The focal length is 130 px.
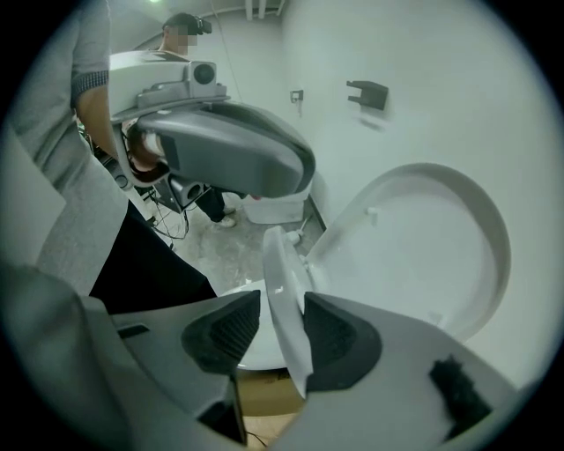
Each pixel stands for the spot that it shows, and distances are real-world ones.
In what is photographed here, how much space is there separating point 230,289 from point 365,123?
1273 mm

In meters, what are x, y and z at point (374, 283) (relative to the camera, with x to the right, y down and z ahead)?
(0.221, 0.141, 0.271)

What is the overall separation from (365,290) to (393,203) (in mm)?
230

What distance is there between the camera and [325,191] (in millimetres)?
1039

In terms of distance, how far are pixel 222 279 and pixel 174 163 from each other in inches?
41.38

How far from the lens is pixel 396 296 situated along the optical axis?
21.2 centimetres

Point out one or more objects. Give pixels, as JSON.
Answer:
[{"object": "toilet seat", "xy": [285, 256]}]

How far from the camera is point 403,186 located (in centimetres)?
18.6

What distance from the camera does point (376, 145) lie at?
0.453 metres

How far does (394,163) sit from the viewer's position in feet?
1.289

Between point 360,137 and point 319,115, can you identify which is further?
point 319,115

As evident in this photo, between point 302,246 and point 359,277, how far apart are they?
0.794m

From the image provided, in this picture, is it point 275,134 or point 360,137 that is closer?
point 275,134

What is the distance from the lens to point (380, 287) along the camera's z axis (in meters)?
0.255

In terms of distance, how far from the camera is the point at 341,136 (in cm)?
67.3

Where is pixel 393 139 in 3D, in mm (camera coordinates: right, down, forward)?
(411, -322, 362)

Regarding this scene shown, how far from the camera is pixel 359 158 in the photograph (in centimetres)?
58.4

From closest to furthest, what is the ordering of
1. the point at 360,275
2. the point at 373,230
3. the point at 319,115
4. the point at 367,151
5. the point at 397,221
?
the point at 397,221 → the point at 373,230 → the point at 360,275 → the point at 367,151 → the point at 319,115
